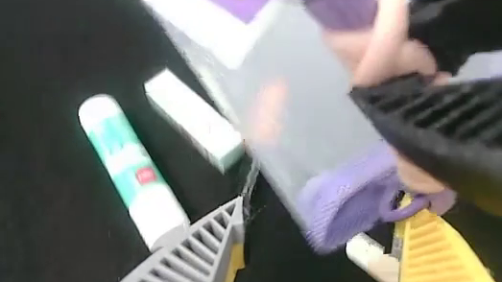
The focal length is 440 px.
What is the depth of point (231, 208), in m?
0.127
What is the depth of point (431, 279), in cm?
9.6
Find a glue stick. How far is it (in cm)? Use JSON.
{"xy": [130, 173], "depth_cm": 20.0}
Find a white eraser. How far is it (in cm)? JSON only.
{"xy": [197, 120], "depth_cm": 21.9}
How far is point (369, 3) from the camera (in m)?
0.086
